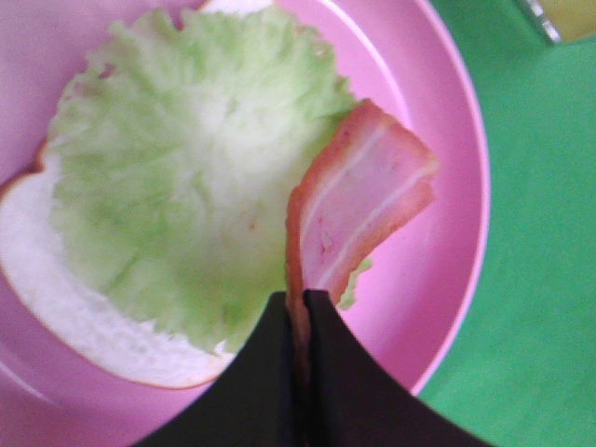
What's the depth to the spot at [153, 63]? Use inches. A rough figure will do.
In this image, the depth of the spot at [153, 63] is roughly 6 in.

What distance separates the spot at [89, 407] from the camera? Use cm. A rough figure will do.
The range from the camera to the spot at [89, 407] is 16 cm.

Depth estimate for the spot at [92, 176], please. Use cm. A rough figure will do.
Looking through the camera, the spot at [92, 176] is about 14 cm away.

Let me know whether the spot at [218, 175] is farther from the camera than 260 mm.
nope

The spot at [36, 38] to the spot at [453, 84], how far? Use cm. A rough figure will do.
The spot at [36, 38] and the spot at [453, 84] are 15 cm apart.

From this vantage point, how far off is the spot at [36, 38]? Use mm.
In camera coordinates, the spot at [36, 38] has a depth of 150 mm.

